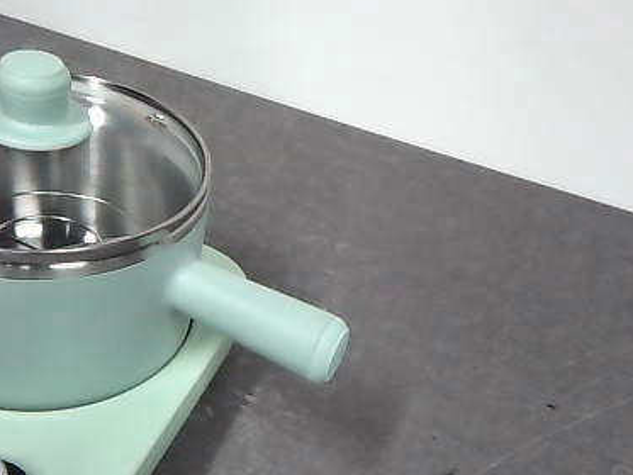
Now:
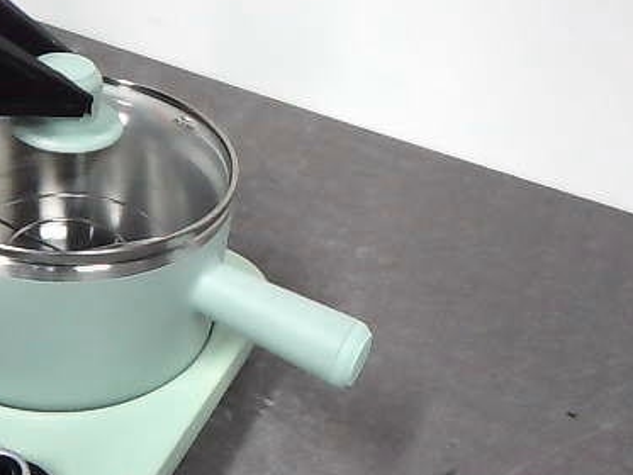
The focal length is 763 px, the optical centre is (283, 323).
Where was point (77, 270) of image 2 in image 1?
[51, 268]
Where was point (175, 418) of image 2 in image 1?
[154, 415]
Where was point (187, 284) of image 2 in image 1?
[164, 281]
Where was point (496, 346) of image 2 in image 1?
[476, 339]
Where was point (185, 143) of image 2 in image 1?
[159, 140]
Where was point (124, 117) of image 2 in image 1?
[96, 115]
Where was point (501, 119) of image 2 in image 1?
[480, 113]
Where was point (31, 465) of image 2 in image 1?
[8, 465]
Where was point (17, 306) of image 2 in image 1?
out of view
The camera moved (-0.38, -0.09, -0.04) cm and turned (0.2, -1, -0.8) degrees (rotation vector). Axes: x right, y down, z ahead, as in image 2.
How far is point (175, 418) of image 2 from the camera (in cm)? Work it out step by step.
Same point in image 1: (154, 415)
Lens distortion: small
Corrected for the turn = (154, 415) rotated by (-0.2, 1, 0.8) degrees = (166, 416)
Disparity in x = 166 - 175 = -9 px, too small to triangulate
Depth ≈ 36.3 cm
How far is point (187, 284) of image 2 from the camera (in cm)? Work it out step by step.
Same point in image 1: (164, 281)
Lens distortion: small
Corrected for the turn = (164, 281) rotated by (-0.2, 1, 0.8) degrees = (178, 282)
Disparity in x = 178 - 187 = -9 px, too small to triangulate
Depth ≈ 33.9 cm
